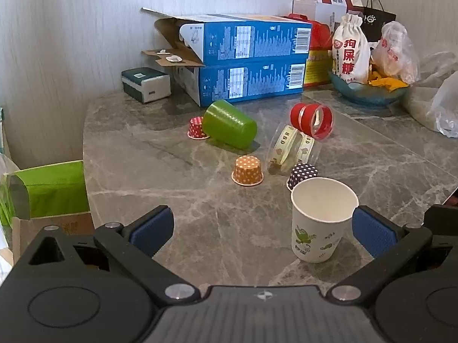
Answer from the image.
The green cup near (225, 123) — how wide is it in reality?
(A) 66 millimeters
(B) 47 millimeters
A
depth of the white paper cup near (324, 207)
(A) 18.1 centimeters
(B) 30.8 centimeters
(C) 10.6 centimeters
B
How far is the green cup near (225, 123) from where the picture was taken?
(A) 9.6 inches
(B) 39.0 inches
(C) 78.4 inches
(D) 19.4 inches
D
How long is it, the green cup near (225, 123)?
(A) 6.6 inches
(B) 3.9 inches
B
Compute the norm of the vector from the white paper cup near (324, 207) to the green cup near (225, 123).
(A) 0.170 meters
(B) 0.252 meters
B
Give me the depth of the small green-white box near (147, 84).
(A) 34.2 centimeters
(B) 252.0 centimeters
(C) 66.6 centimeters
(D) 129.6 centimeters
C
